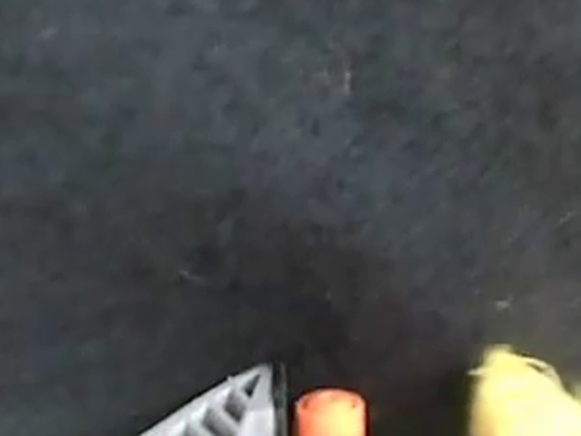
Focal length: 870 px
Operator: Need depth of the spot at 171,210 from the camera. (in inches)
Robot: The spot at 171,210 sits about 5.1 in away.
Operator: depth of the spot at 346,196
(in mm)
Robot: Its depth is about 136 mm.
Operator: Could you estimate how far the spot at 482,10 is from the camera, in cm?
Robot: The depth is 13.4 cm.
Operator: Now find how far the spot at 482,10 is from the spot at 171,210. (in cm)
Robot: approx 5.7 cm
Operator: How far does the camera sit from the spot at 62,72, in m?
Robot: Close to 0.120 m.
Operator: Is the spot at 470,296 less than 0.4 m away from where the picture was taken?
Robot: yep
